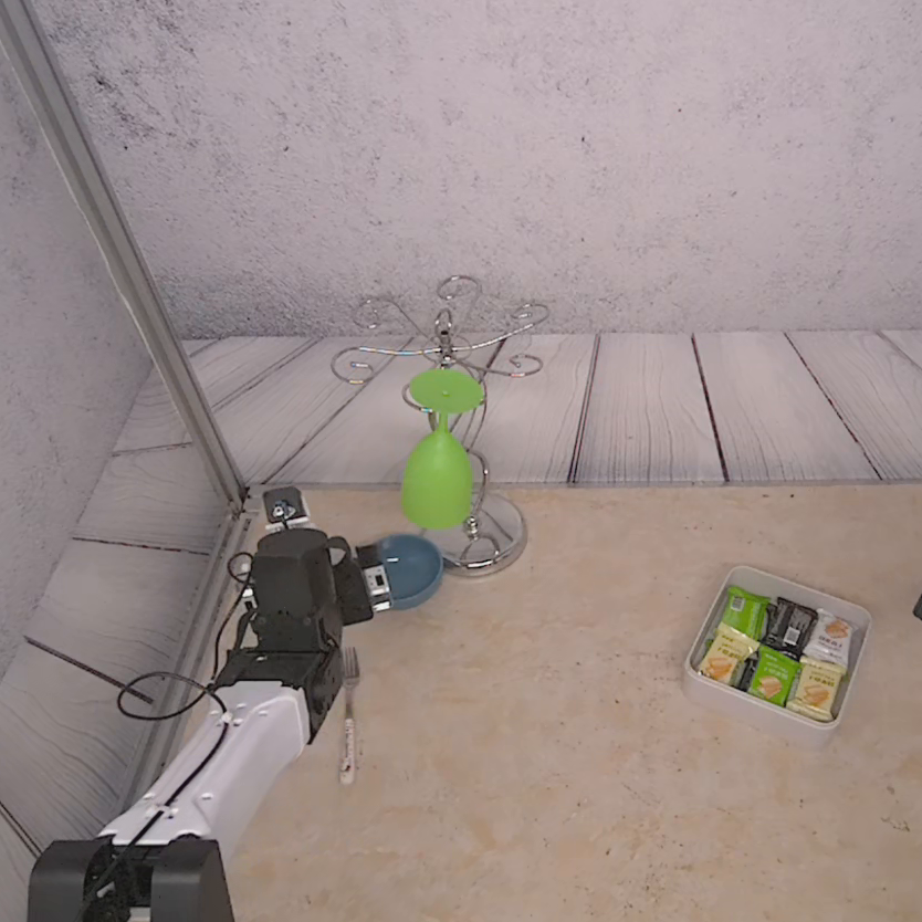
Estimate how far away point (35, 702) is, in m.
0.830
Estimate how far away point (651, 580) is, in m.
1.128
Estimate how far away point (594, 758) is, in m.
0.960
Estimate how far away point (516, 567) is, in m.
1.146
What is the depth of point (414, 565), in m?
1.109
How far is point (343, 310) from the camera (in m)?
1.053
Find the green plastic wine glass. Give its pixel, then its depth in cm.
(436, 486), 91.6 cm
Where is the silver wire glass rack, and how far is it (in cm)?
(486, 543), 119.5 cm
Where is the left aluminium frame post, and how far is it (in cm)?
(144, 290), 99.9 cm
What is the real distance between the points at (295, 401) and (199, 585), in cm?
29.6
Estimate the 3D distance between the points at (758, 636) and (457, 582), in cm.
40.9
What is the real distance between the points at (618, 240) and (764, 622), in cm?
50.3
